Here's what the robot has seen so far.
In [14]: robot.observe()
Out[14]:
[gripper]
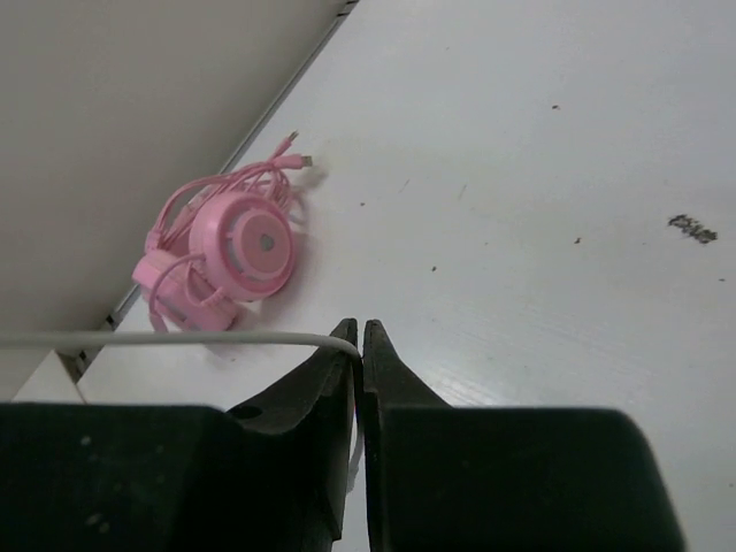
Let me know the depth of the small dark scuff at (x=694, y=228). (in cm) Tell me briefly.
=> Roughly 28.4 centimetres from the viewpoint.
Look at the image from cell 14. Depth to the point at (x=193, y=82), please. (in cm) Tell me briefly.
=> Depth: 64.9 centimetres.
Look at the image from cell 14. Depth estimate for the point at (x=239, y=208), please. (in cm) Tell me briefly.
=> That's 40.4 centimetres.
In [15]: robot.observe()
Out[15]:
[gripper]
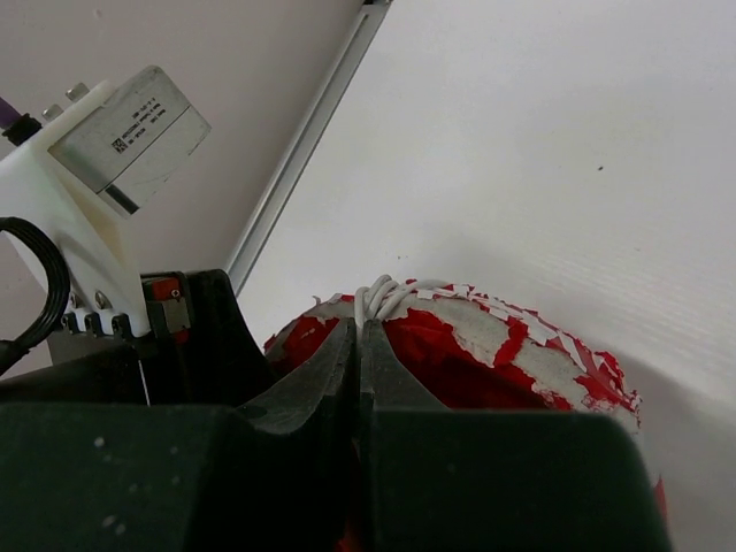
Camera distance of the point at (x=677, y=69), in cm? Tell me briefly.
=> It's about 23.3 centimetres away.
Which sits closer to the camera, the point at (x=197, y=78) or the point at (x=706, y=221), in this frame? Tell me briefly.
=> The point at (x=706, y=221) is the nearer one.
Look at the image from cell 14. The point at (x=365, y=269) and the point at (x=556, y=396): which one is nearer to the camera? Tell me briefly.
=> The point at (x=556, y=396) is closer to the camera.
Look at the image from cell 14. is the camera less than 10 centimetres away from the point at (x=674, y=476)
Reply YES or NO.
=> NO
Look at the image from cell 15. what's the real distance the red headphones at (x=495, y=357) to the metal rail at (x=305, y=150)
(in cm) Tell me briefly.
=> Close to 32.5 centimetres.
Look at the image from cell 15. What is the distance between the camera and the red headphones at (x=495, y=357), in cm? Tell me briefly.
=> 14.2 centimetres.
